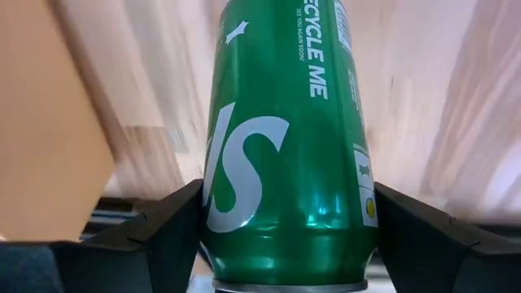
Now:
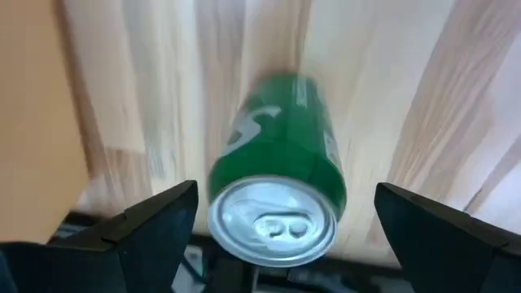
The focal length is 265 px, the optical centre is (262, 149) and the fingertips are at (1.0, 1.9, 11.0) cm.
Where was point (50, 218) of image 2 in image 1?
[81, 208]
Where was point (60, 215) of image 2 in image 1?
[91, 203]
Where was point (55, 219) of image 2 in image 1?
[87, 207]
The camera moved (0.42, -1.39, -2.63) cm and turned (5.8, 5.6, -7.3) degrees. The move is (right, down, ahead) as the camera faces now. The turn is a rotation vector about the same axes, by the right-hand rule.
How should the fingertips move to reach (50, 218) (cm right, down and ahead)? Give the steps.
Same point in image 1: (81, 208)
Lens distortion: small
Corrected for the turn = (81, 208) rotated by (-5.8, -5.6, 7.3) degrees = (26, 215)
Disparity in x = 26 - 50 = -24 px
Pixels from centre = 26 - 262 = -236 px
Depth = (focal length * move right - pixels from centre * move ahead) / disparity = (265 * 0.42 - (-236) * (-2.63)) / (-24) = (111.3 - 620.68) / (-24) = -509.38 / (-24) = 21.2 cm
Right of the camera ≈ -17.2 cm
Down from the camera ≈ 5.7 cm
Offset = (right, down, depth) - fingertips = (-17.2, 5.7, 21.2) - (1.0, 1.9, 11.0) = (-18.2, 3.8, 10.2) cm
Between the fingers? no
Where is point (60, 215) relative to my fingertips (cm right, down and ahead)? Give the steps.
Same point in image 1: (91, 203)
Lens distortion: small
Corrected for the turn = (91, 203) rotated by (-5.8, -5.6, 7.3) degrees = (39, 210)
Disparity in x = 39 - 60 = -21 px
Pixels from centre = 39 - 262 = -223 px
Depth = (focal length * move right - pixels from centre * move ahead) / disparity = (265 * 0.42 - (-223) * (-2.63)) / (-21) = (111.3 - 586.49) / (-21) = -475.19 / (-21) = 22.6 cm
Right of the camera ≈ -17.5 cm
Down from the camera ≈ 5.7 cm
Offset = (right, down, depth) - fingertips = (-17.5, 5.7, 22.6) - (1.0, 1.9, 11.0) = (-18.5, 3.8, 11.6) cm
Between the fingers? no
